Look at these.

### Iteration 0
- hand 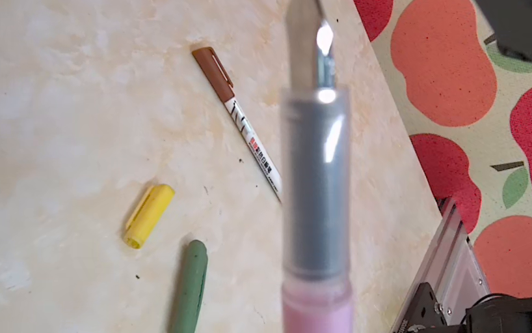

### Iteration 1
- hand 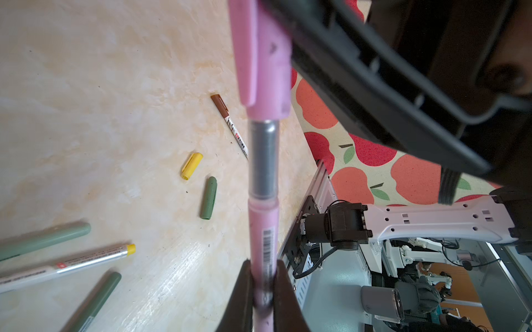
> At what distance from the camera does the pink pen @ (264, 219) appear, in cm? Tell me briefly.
6.8 centimeters or so.
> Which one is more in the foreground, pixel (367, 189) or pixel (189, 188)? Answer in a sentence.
Pixel (189, 188) sits closer.
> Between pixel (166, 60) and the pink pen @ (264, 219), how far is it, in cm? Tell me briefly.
30.0 centimeters
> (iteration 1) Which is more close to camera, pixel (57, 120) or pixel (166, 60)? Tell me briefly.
pixel (57, 120)
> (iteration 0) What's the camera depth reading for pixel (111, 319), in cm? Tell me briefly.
Maybe 24.3 centimeters.
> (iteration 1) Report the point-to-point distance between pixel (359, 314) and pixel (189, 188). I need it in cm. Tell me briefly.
Around 72.2 centimeters.
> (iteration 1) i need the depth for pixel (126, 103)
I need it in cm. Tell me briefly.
Somewhere near 22.1 centimeters.
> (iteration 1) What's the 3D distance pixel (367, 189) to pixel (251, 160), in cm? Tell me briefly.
73.2 centimeters
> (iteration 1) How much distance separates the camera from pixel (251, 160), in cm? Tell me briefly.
About 6.2 centimeters.
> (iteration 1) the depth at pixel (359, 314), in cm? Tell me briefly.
About 62.7 centimeters from the camera.
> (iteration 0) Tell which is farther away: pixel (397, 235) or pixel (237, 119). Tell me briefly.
pixel (397, 235)
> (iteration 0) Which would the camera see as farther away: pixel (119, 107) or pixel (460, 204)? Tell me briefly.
Looks like pixel (460, 204).
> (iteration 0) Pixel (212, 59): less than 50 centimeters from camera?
Yes
